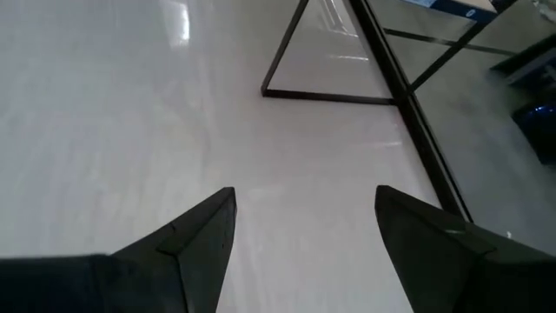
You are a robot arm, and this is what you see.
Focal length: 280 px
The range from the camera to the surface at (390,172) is 33 centimeters.
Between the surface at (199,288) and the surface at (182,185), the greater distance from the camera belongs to the surface at (182,185).
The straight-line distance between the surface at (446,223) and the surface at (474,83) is 280 centimeters.
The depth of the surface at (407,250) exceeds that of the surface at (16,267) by 5 centimeters.
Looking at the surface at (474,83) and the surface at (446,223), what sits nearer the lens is the surface at (446,223).
